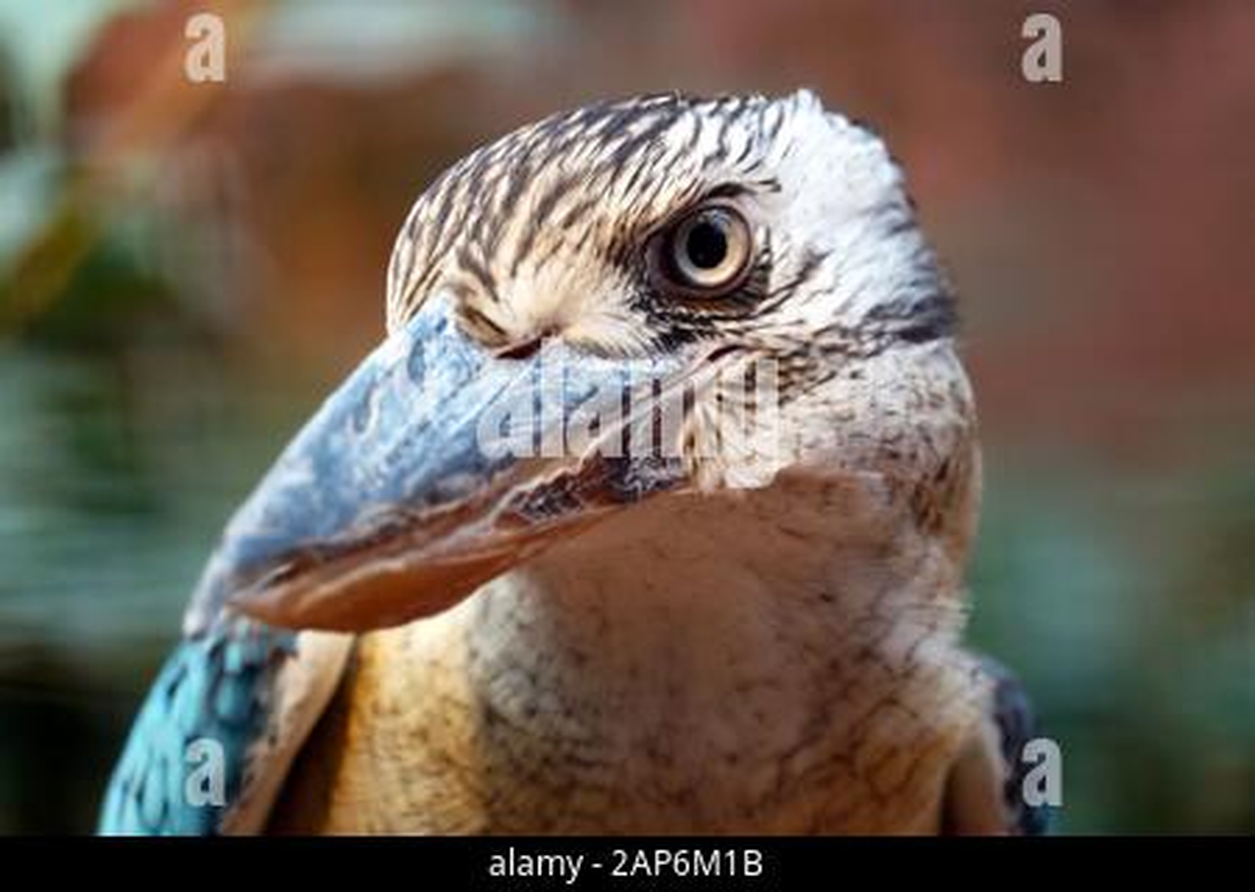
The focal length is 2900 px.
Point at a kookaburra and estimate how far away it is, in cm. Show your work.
Pixel: (612, 544)
Edge pixels: (110, 829), (946, 285)
Span in pixels = sqrt((946 - 110)^2 + (829 - 285)^2) = 997 px
True span ≈ 15.5 cm
Distance = focal length * true span / span in pixels = 2900 * 15.5 / 997 = 45.1 cm
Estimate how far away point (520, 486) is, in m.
0.423
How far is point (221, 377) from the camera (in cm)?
65.0
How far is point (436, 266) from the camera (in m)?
0.430
